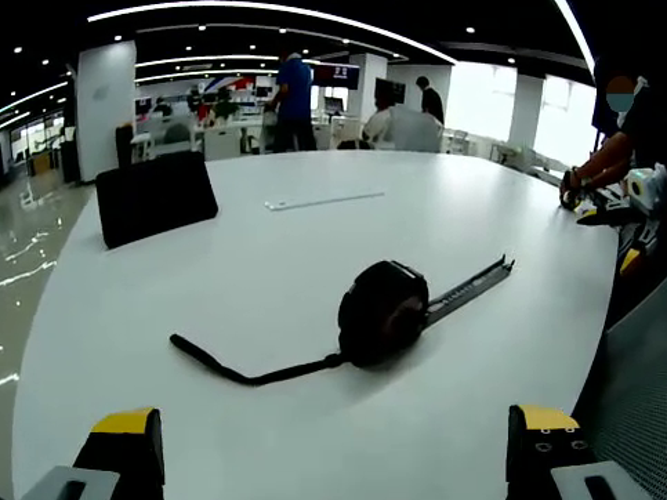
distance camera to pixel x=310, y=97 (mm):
2948
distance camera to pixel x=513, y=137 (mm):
4849
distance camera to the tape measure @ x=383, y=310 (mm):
228
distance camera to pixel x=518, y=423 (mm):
76
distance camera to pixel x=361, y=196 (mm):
708
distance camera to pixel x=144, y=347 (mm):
248
